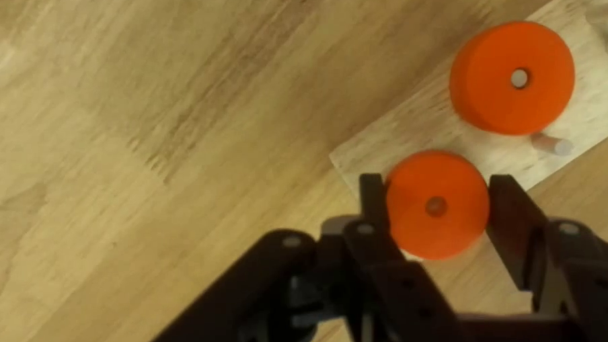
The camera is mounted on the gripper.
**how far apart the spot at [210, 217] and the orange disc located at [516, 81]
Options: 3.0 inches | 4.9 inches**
4.9 inches

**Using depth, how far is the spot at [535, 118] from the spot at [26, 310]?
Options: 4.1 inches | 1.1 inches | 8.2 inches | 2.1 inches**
8.2 inches

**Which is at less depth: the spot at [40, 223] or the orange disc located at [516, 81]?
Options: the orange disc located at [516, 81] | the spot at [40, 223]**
the orange disc located at [516, 81]

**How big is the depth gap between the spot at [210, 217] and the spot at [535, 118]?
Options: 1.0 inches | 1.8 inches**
1.8 inches

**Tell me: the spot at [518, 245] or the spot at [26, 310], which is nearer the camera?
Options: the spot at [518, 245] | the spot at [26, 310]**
the spot at [518, 245]

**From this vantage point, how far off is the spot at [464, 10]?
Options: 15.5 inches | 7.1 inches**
7.1 inches

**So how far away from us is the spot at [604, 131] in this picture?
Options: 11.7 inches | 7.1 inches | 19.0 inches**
7.1 inches

